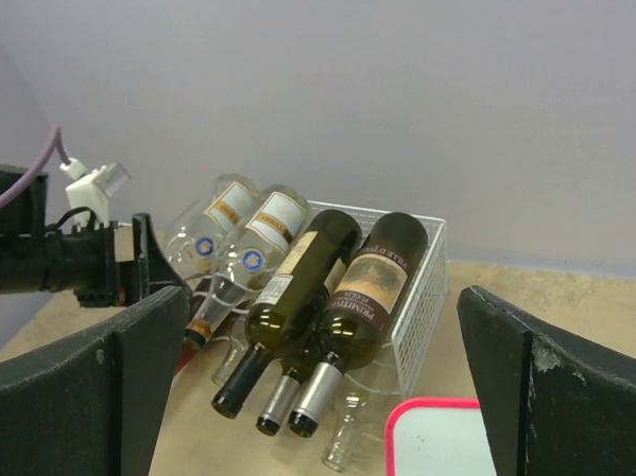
forward gap from the jaw tips along the gripper's axis to the wine bottle at <357, 315>: 6.4 inches
lateral correction for the wine bottle at <357, 315>: right: 1.3 inches
